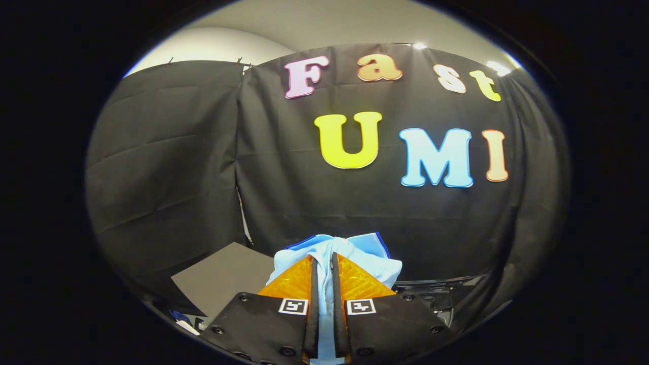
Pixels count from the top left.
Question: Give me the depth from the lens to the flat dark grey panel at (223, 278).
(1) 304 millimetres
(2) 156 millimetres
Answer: 1

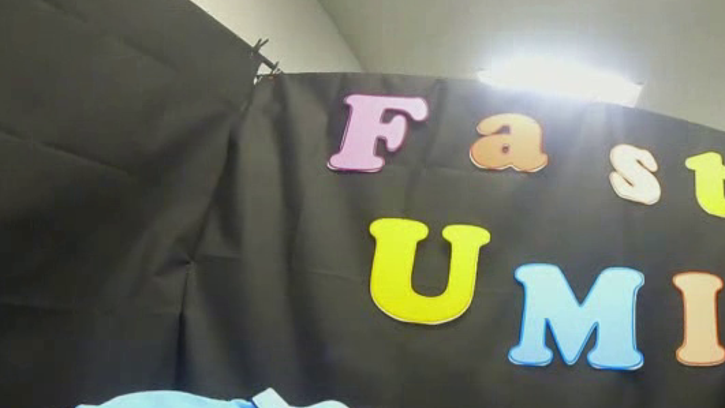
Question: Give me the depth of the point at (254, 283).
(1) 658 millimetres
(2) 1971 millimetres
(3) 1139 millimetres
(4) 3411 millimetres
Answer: 3

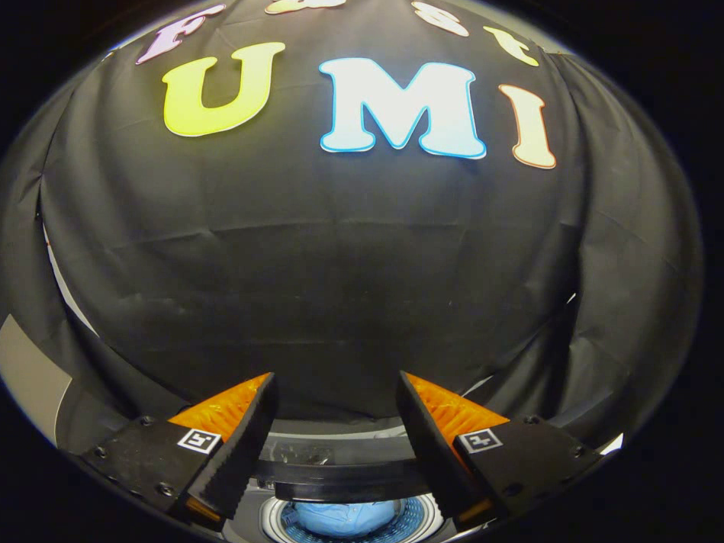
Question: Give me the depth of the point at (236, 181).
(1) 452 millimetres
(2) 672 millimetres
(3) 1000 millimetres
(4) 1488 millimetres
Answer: 1

